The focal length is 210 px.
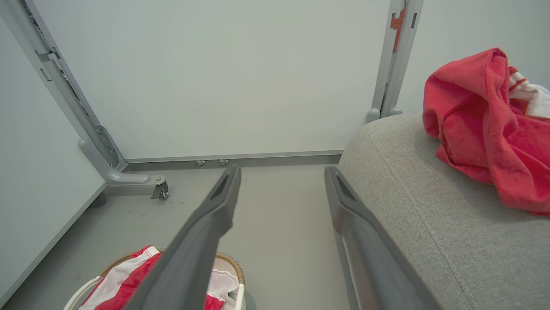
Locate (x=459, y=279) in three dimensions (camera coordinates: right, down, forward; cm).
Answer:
(17.4, 11.7, 19.0)

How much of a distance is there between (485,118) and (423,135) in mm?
142

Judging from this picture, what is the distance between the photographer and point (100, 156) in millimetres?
697

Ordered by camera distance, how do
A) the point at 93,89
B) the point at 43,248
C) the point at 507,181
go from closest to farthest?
the point at 507,181 → the point at 43,248 → the point at 93,89

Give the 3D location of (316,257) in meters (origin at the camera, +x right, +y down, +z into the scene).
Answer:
(0.110, 0.269, 0.551)

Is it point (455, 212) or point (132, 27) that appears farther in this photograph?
point (132, 27)

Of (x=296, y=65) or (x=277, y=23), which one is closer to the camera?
(x=277, y=23)

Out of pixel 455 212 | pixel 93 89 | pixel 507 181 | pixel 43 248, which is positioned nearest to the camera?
pixel 507 181

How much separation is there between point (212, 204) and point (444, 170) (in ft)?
1.024

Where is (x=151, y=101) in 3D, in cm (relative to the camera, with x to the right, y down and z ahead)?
(-41.5, -17.9, 70.5)

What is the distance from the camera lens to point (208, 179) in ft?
2.750

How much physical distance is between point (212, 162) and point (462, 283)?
87.1 cm

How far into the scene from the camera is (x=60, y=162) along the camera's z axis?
58.6 centimetres

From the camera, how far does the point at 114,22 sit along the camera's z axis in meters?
0.565

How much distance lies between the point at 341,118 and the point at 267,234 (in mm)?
446

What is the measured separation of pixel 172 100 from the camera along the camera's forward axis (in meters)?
0.700

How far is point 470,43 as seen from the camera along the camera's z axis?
562 mm

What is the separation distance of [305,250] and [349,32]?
604 mm

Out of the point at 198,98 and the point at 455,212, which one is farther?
the point at 198,98

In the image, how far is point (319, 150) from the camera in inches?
31.22

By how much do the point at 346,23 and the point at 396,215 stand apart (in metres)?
0.518

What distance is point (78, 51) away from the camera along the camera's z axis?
61.0 centimetres

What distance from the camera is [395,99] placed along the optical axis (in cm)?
66.5
